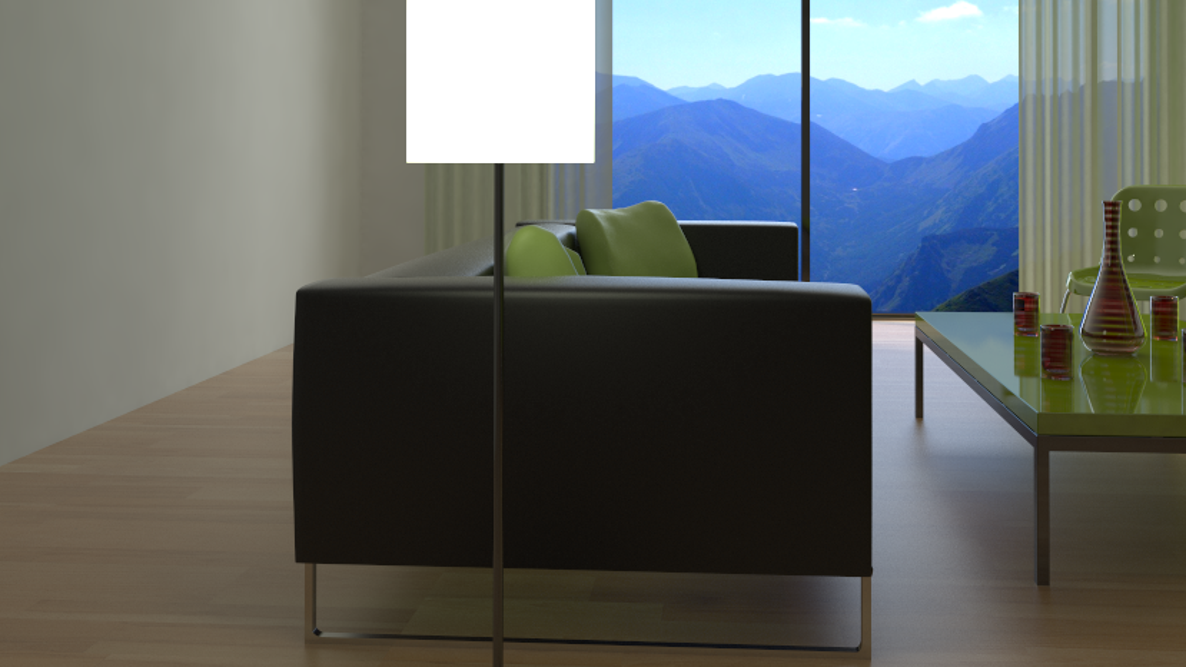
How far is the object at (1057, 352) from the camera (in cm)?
295.2
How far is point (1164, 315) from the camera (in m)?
3.551
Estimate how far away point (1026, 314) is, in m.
3.633
